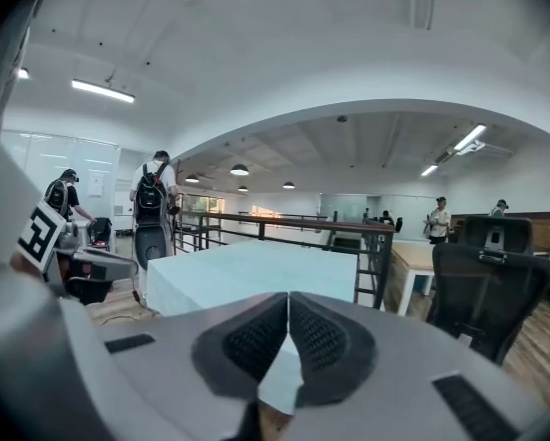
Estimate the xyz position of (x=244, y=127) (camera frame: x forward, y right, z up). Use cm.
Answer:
(176.4, -42.2, 120.8)

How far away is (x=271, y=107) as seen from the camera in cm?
154.2

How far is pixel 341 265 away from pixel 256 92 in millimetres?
2300

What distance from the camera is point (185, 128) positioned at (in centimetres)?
275.1

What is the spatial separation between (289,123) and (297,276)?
5.555ft

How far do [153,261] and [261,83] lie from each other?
2353mm

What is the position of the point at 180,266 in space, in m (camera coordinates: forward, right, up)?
(0.707, -0.496, -0.239)

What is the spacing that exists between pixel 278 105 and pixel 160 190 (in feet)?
5.20

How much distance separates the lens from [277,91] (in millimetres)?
1496

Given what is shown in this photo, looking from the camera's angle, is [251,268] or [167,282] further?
[251,268]

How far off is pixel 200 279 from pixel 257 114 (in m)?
1.90

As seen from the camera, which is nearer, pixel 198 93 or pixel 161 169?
pixel 161 169

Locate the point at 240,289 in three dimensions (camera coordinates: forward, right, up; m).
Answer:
(0.559, -0.140, -0.270)

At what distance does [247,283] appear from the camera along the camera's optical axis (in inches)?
24.11

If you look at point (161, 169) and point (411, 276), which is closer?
point (411, 276)

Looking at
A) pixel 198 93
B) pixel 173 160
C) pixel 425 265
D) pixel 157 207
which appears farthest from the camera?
pixel 173 160

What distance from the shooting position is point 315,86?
1244mm

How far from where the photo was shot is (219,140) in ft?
7.02

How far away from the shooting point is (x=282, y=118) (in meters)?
1.52

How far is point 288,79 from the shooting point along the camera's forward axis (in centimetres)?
141.6

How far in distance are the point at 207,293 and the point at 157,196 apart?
1321 mm

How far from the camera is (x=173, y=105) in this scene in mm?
2761

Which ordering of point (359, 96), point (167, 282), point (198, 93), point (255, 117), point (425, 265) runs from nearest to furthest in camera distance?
point (167, 282), point (425, 265), point (359, 96), point (255, 117), point (198, 93)
